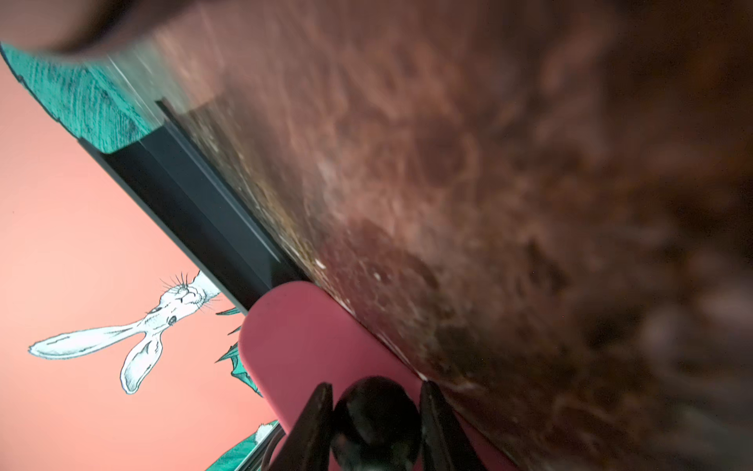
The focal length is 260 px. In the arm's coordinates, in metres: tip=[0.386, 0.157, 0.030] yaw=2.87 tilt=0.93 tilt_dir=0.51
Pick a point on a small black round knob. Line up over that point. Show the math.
Small black round knob: pixel (375, 419)
Where the gripper would land: (405, 353)
Gap right in the image ~ 0.005 m (as if seen from straight overhead; perspective puts the point's pixel left of the landing spot)
Gap up in the image ~ 0.015 m (as if seen from straight overhead; perspective puts the point's pixel below the landing spot)
Image right, in the arm's axes = (cos(yaw), sin(yaw)) = (cos(2.87), sin(2.87)) = (-0.963, 0.268)
Image up, in the arm's axes = (-sin(yaw), cos(yaw)) = (-0.268, -0.963)
Move = gap right * image right + gap up * image up = 0.005 * (-0.963, 0.268) + 0.015 * (-0.268, -0.963) = (-0.009, -0.013) m
Goal = tip + move = (0.386, 0.157) + (-0.009, -0.013) = (0.377, 0.144) m
Length of the move = sqrt((-0.009)**2 + (-0.013)**2) = 0.016 m
Lined up to begin with (within 0.02 m)? 0.016 < 0.02, so yes
